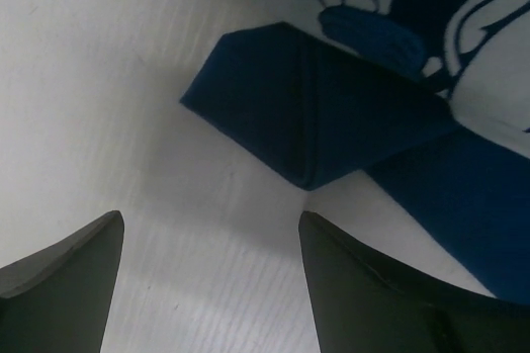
How far to the left or right of where the gripper is pointing is the blue cloth at (319, 112)?
right by 1.6 inches
After going 0.5 inches forward, am I still short of the blue cloth at (319, 112)? Yes or no?
yes
